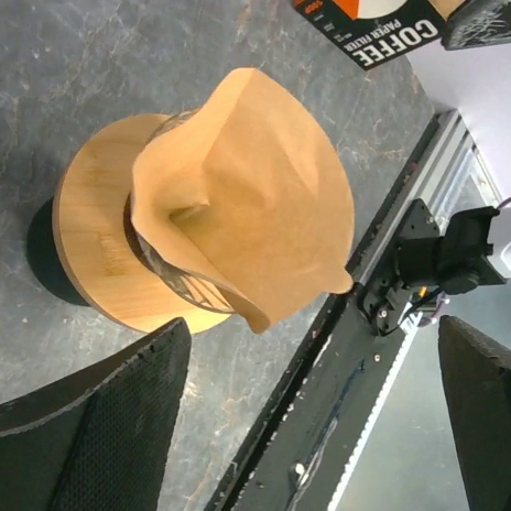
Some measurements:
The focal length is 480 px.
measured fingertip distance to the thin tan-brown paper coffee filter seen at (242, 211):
5.0 in
